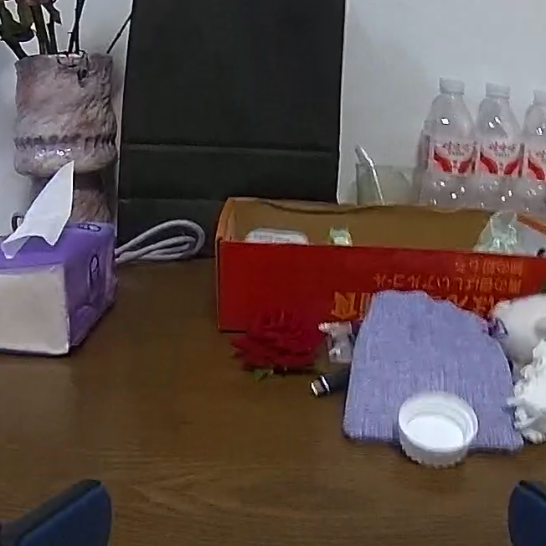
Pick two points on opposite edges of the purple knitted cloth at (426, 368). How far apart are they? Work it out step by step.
Actual size ~ 9.6 cm
Endpoints: (352, 363), (510, 374)
Size in pixels = sqrt((510 - 352)**2 + (374 - 363)**2) = 158 px
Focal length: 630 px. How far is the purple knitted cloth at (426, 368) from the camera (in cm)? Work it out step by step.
Depth = focal length * actual size / size in pixels = 630 * 9.6 / 158 = 38.3 cm
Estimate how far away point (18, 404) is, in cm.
34.0
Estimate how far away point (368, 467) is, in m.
0.304
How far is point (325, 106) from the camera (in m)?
0.662
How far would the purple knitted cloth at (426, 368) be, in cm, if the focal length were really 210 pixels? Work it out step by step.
Depth = focal length * actual size / size in pixels = 210 * 9.6 / 158 = 12.8 cm
